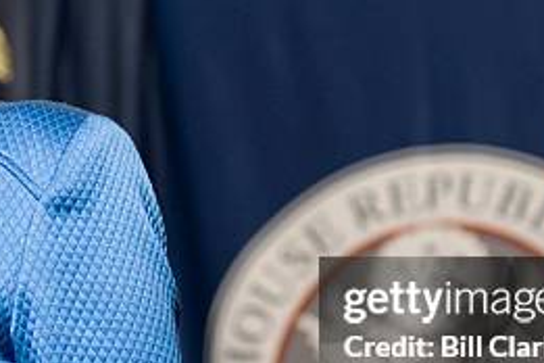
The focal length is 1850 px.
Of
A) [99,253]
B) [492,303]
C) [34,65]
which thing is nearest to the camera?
[99,253]

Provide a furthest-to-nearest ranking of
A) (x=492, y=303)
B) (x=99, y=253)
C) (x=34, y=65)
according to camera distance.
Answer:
(x=34, y=65) → (x=492, y=303) → (x=99, y=253)

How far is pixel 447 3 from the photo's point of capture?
178 inches

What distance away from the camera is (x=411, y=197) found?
4378mm

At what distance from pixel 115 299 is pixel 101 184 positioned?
0.36 feet

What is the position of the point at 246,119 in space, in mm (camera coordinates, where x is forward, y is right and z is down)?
(4633, -63, -154)

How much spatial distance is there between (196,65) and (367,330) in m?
0.85

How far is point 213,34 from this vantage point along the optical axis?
475cm

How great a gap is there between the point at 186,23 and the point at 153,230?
3.27 meters

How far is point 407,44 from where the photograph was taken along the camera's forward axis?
179 inches

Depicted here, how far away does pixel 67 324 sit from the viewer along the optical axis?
57.7 inches

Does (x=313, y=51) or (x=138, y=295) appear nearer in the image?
(x=138, y=295)

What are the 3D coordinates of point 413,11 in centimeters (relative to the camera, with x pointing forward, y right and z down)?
(455, 35, -42)

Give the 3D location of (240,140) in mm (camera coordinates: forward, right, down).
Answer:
(4621, -78, -101)

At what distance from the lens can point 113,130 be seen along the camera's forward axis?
160 centimetres

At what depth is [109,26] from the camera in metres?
4.80

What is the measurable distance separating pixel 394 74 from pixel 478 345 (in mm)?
749

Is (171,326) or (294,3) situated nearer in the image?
(171,326)

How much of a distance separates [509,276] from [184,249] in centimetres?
85

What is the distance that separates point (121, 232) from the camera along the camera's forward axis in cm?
152

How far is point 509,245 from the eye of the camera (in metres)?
4.24

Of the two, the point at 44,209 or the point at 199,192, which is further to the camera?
the point at 199,192

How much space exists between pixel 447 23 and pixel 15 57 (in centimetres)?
114
